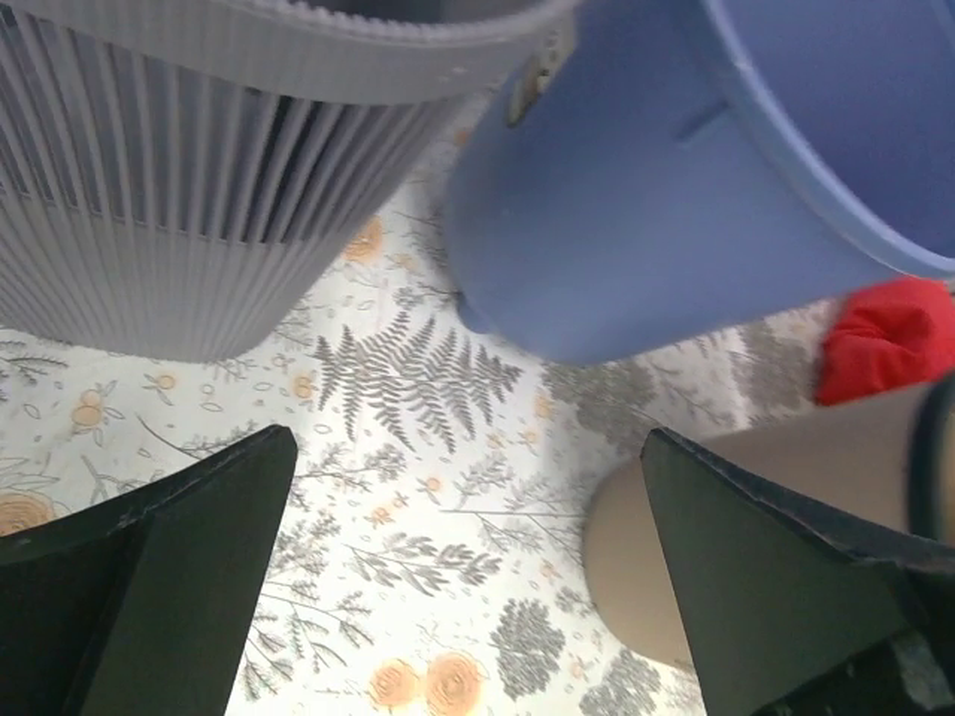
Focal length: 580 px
Input: Which side of the fingers is the blue container @ [727, 163] on, and how far over?
Output: 9.6 cm to the right.
Input: Along the direction of approach, how far does the tan container @ [873, 458] lie ahead of the tips?
Output: 5.2 cm.
Input: I want to know how far the large container @ [240, 157] is from the camera.
Output: 12.8 cm.
Input: Which way should I jog the tool to line it up with the large container @ [240, 157], left or right?
Output: Left.
